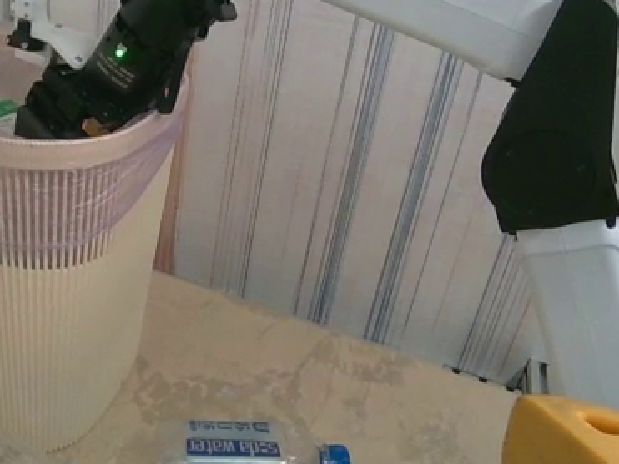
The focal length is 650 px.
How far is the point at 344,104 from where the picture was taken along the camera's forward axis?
737mm

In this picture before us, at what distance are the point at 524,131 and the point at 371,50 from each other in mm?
375

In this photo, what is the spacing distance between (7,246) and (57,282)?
4.7 cm

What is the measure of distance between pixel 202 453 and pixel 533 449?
0.460m

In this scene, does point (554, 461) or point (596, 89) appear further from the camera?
point (596, 89)

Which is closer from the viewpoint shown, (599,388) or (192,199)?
(599,388)

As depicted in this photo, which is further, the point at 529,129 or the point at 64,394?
the point at 64,394

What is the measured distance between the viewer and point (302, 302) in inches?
33.94

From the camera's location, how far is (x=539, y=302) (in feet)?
1.358

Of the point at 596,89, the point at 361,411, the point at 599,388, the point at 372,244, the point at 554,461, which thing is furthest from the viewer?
the point at 372,244

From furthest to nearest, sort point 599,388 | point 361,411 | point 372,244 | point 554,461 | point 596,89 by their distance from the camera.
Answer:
point 372,244 → point 361,411 → point 599,388 → point 596,89 → point 554,461

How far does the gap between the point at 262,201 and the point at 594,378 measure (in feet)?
1.553

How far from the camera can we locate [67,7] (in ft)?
2.514

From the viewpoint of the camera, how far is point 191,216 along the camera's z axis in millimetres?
850

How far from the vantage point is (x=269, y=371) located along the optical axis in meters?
0.698

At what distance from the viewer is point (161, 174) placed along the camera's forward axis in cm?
52.1

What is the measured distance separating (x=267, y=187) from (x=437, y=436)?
33.7 cm

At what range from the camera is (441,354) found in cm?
84.2

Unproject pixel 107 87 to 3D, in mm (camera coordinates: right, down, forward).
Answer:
(-136, -98, 423)

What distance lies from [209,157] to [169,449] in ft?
1.291

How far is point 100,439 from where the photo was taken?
572mm

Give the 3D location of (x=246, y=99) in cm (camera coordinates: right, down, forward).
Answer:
(-7.6, -15.7, 76.3)

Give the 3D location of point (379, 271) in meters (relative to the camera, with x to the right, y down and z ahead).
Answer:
(0.082, 0.046, 0.814)
